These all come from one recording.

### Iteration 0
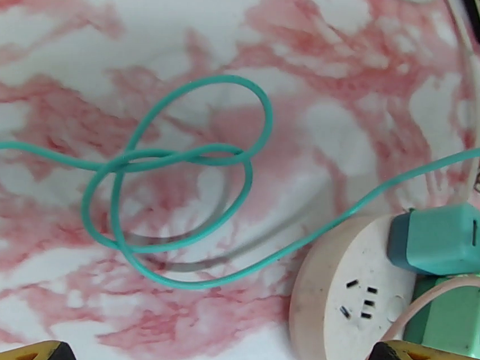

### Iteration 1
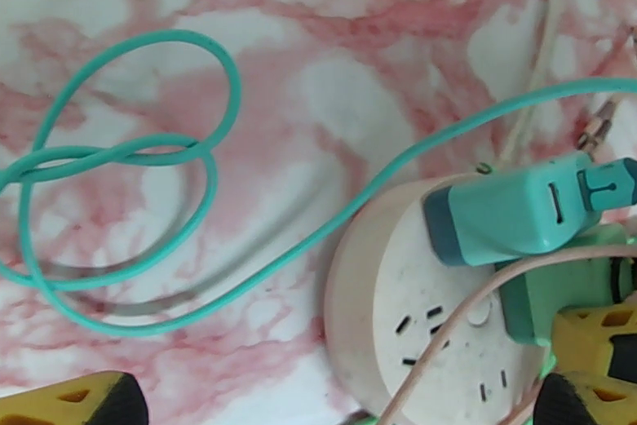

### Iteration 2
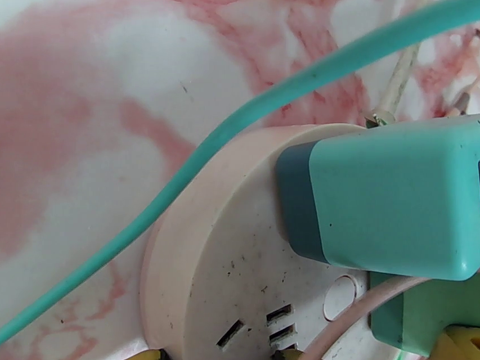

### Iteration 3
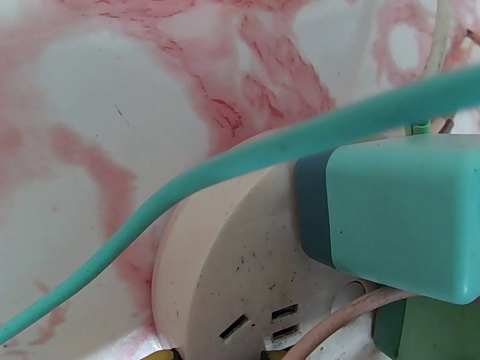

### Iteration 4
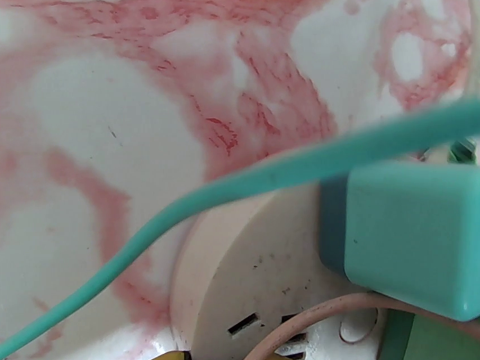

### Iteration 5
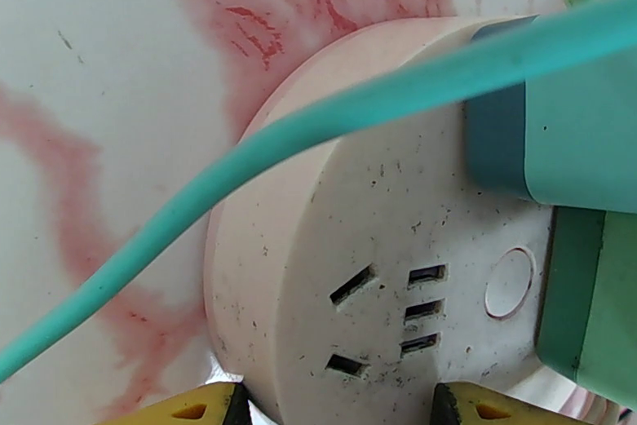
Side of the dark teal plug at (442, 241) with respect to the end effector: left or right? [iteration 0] Right.
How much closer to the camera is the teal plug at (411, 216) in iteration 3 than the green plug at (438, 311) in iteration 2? 2.3cm.
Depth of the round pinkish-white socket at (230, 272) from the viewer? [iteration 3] 8.3cm.
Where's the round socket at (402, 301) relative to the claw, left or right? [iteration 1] Right.
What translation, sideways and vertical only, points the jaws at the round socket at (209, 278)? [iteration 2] Right by 0.3cm / up by 2.8cm.
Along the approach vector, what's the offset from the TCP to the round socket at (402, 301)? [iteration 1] 6.7cm.
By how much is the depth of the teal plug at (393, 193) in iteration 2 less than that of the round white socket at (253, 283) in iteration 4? 2.3cm.
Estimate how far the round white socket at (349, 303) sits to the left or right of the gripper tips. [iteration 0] Right by 6.6cm.
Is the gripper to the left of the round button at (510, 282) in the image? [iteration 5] Yes.
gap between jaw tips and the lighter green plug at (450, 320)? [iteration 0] 13.0cm.
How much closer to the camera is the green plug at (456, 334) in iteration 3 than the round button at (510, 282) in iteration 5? 2.5cm.
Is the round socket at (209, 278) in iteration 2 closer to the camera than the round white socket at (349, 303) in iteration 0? Yes.
